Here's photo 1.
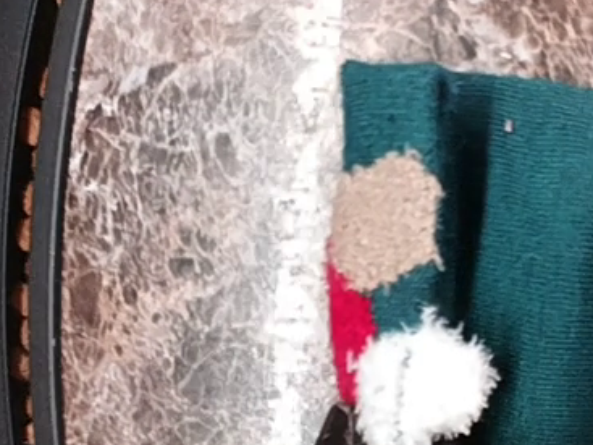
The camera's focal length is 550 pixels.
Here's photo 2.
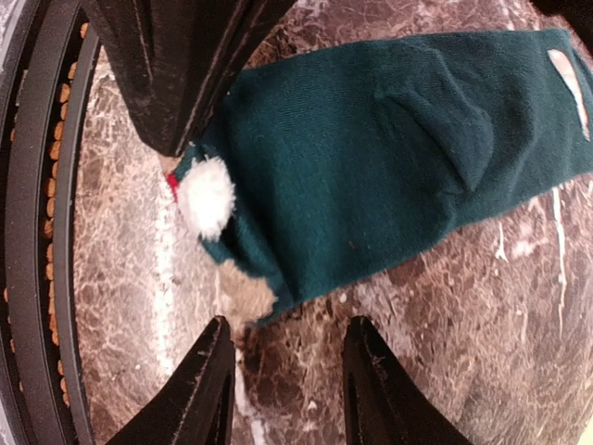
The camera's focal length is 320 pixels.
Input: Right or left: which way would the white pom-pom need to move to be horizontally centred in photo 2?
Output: Right.
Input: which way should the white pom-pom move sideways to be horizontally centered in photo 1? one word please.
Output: Left.
